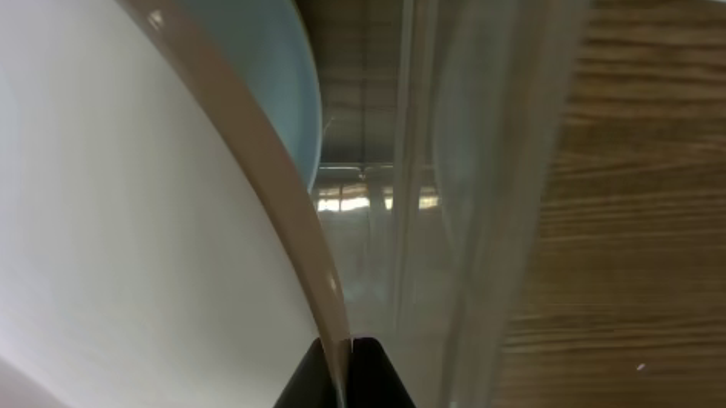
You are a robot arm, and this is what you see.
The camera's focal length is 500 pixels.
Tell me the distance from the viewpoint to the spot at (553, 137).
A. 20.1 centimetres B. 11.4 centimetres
A.

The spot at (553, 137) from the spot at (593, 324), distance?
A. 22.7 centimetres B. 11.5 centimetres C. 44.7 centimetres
B.

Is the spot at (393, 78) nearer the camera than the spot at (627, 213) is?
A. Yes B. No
A.

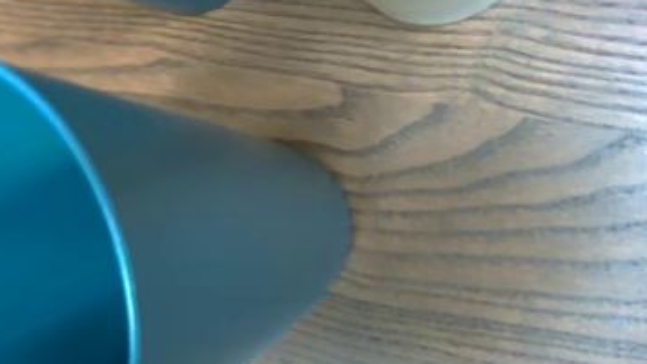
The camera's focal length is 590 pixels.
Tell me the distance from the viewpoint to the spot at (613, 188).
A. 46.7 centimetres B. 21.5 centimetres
B.

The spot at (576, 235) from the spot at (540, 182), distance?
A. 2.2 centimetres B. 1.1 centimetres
A.

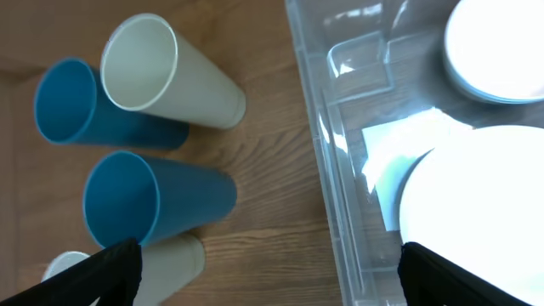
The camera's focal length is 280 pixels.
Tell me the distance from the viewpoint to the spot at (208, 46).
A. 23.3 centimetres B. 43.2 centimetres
B.

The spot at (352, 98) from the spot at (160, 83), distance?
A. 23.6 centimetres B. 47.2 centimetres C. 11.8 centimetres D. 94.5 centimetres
A.

